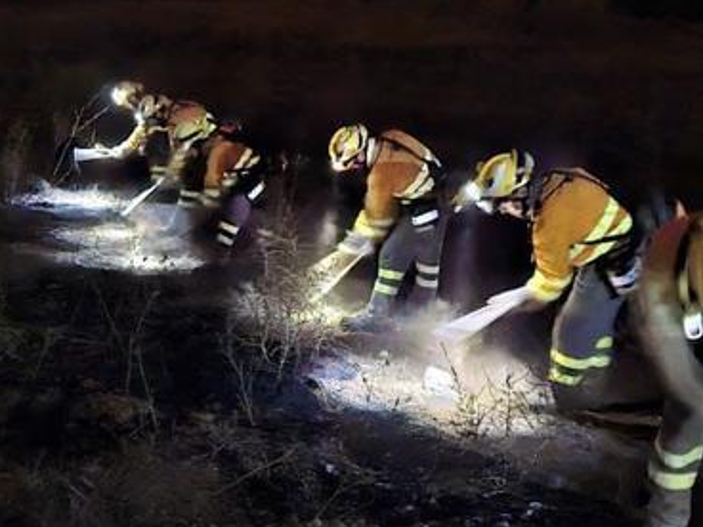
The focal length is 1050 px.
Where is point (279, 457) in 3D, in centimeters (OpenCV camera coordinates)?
(-38, 102, 547)

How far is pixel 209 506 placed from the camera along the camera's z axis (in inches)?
194

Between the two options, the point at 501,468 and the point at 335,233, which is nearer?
the point at 501,468

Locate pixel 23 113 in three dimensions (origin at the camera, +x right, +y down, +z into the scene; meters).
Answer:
(-4.30, -1.96, 13.61)

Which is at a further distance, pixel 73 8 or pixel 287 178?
pixel 73 8

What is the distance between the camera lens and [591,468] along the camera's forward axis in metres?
5.57

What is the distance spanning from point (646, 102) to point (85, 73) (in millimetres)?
7969

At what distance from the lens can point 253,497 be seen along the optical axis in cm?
506

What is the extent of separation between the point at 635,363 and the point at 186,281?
355 centimetres

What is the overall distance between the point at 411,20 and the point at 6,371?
15.2 m

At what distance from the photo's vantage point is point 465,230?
9.96 meters

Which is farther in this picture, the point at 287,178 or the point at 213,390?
the point at 287,178

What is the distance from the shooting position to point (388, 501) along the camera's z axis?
5112mm

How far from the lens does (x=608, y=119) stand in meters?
13.1

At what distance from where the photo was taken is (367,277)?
8.98 m

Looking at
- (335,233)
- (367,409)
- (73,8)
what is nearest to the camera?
(367,409)

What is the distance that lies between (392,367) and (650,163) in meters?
6.00

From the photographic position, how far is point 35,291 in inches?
315

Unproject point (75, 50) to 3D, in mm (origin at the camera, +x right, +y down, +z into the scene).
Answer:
(-4604, -3540, 17342)

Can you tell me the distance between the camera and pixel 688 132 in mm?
12377

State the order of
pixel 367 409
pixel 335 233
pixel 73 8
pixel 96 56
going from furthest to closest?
pixel 73 8
pixel 96 56
pixel 335 233
pixel 367 409

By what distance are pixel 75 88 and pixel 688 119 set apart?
8208 mm

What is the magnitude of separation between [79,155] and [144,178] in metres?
1.78
